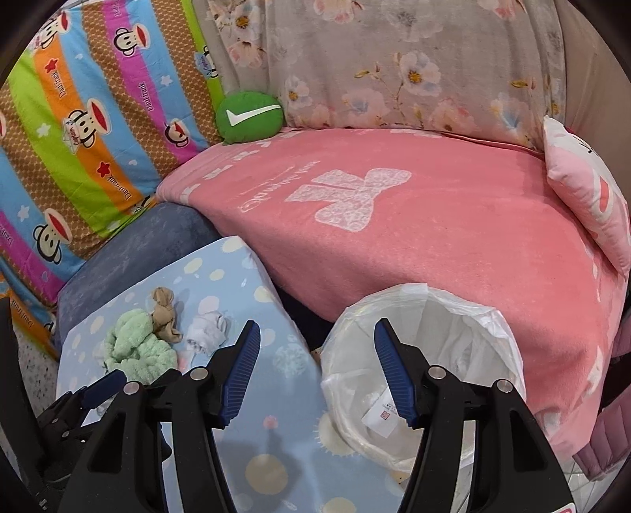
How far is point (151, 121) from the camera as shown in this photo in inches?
29.06

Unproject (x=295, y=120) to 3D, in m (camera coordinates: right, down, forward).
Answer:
(-0.108, -0.724, 1.067)

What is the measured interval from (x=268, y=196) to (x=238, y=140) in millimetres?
756

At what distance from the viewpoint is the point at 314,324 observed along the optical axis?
23.93 inches

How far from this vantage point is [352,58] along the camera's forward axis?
666mm

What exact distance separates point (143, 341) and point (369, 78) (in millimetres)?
1025

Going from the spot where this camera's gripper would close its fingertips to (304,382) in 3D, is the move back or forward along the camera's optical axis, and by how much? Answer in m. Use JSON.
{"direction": "forward", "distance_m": 0.153}

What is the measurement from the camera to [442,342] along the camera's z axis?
1.143ft

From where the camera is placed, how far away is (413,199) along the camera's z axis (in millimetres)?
456

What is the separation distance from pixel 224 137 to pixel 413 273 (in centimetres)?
119.3

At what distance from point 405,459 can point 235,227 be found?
1.967ft

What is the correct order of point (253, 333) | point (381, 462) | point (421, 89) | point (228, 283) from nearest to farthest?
1. point (253, 333)
2. point (381, 462)
3. point (228, 283)
4. point (421, 89)

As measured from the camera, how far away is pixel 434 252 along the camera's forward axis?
349 mm

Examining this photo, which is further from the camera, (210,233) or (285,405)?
(210,233)

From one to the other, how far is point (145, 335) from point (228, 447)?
20.7 centimetres

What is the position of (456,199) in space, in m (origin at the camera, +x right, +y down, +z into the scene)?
(0.286, -0.135, 0.429)

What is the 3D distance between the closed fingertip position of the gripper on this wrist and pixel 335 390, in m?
0.162

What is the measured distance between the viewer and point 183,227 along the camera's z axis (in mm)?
736

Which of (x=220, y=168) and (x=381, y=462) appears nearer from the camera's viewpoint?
(x=381, y=462)

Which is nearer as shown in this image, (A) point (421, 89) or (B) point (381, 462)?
(B) point (381, 462)

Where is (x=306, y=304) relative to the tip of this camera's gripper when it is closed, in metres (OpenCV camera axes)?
(-0.027, 0.056, 0.445)

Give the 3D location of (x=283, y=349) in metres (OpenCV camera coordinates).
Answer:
(-0.047, 0.117, 0.322)

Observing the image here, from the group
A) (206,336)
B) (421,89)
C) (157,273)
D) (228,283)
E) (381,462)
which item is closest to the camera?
(381,462)

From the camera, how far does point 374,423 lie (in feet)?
0.839

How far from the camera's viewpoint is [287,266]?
0.537 m

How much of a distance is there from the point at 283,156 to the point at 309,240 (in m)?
0.494

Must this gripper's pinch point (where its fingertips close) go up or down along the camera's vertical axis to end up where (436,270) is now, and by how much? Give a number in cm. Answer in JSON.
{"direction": "up", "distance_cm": 2.8}
